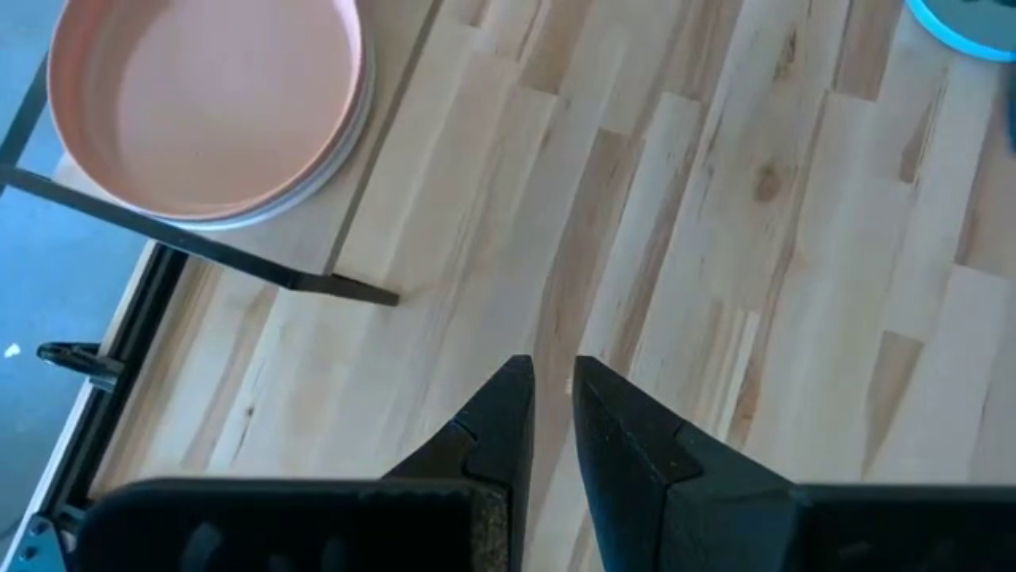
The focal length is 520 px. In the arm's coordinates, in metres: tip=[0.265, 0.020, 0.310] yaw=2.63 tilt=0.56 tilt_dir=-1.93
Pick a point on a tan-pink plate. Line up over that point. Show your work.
Tan-pink plate: at (207, 89)
Spot straight below the gripper: (562, 393)
Offset right in the picture: about -0.222 m
Offset up in the picture: about 0.189 m
Picture right, in the arm's axes = (cos(yaw), sin(yaw)) = (cos(2.63), sin(2.63)) = (-0.872, 0.490)
Picture up, in the arm's axes = (-sin(yaw), cos(yaw)) = (-0.490, -0.872)
Move = offset right * picture right + offset up * picture up = -0.222 * (-0.872, 0.490) + 0.189 * (-0.490, -0.872) = (0.101, -0.274) m
New position = tip + move = (0.265, 0.020) + (0.101, -0.274) = (0.366, -0.254) m
Distance to move = sqrt(0.101^2 + (-0.274)^2) = 0.292 m
Lined up before the move (within 0.02 m)? 0.292 >= 0.02, so no
